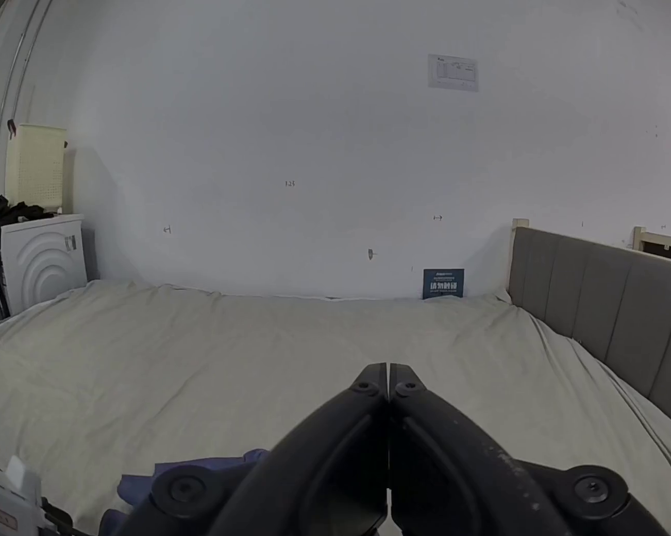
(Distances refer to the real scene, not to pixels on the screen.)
Question: Could you work out the distance between the point at (378, 204) and the point at (300, 2)? Reply in plain English.
Answer: Roughly 1.037m in a straight line.

Question: Could you estimate how far the point at (378, 204) is from the camera? Reply in plain English.
Answer: 1.141m.

Question: How far does the camera sit from the point at (300, 2)? Reply in plain English.
Answer: Estimated at 0.975m.

